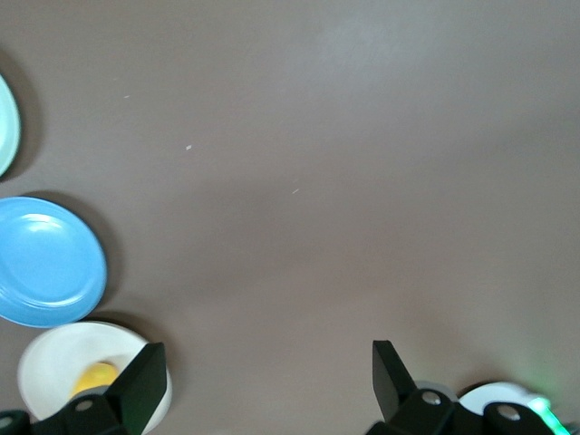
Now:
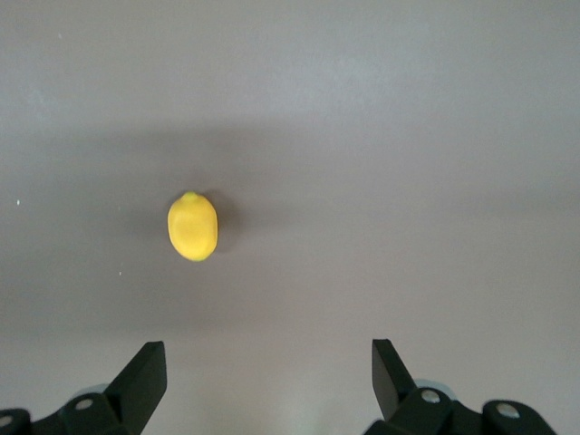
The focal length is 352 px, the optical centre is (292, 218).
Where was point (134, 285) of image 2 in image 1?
[314, 202]
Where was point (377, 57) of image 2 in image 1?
out of view
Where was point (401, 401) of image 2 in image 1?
on the gripper
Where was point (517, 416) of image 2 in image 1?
on the gripper
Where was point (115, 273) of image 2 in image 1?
[293, 194]
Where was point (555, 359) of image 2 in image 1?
out of view
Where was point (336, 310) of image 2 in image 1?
[521, 164]
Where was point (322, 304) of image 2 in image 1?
[504, 162]
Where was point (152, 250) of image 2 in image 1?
[324, 158]
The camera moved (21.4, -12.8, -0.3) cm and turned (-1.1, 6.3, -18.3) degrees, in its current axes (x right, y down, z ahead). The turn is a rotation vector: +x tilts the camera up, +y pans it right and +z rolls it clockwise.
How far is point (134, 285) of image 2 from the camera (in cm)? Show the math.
Match in image 1: (314, 202)
Lens distortion: small
With the camera's turn undone = (314, 202) rotated by (1.1, -6.3, 18.3) degrees = (281, 197)
Shift in x = 281 - 134 = 147 px
Pixels from centre = 281 - 292 = -11 px
Depth = (focal length × move right - pixels from centre × move ahead) / shift = (352 × 21.4 - (-11) × (-0.3)) / 147 = (7532.8 - 3.3) / 147 = 7529.5 / 147 = 51.2 cm
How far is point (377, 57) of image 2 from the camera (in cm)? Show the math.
Match in image 1: out of view, so can't triangulate
Estimated depth ≈ 42.8 cm
